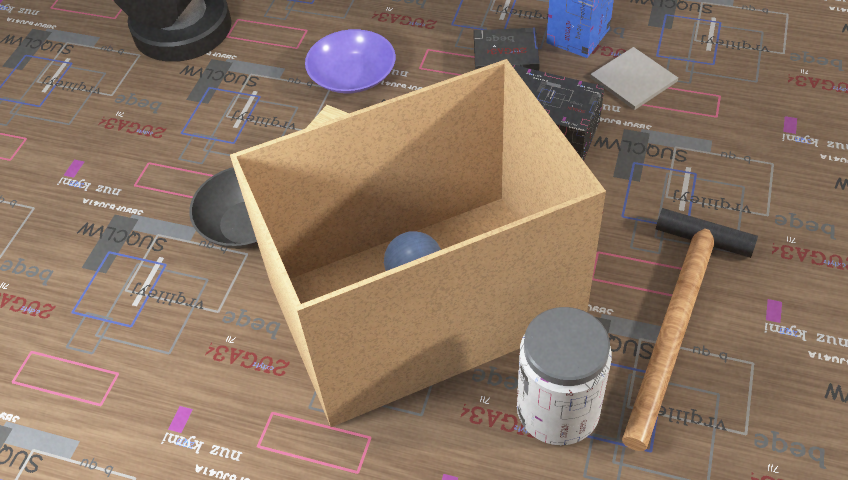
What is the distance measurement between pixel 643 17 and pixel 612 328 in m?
0.53

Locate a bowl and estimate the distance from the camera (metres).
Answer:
(350,61), 1.308 metres

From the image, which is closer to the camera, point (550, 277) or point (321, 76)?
point (550, 277)

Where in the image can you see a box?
(506, 47)

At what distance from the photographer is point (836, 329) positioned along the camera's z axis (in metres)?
1.01

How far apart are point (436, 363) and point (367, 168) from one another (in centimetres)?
21.9

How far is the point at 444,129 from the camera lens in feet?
3.31

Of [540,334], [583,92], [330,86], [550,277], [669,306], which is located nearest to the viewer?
[540,334]

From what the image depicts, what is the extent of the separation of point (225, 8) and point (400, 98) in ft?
1.67

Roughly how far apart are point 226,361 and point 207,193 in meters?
0.23

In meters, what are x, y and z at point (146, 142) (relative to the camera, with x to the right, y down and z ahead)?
(-0.364, -0.128, 1.239)

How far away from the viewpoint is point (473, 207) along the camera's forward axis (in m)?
1.14

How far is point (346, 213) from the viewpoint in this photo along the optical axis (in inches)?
41.14

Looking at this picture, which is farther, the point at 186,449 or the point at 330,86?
the point at 330,86

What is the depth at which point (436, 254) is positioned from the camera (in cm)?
82.9

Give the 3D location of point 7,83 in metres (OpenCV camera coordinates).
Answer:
(-0.584, -0.219, 1.323)

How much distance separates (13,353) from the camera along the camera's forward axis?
105.0cm

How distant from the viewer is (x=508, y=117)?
40.19 inches

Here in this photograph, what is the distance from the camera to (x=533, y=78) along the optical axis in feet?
3.88
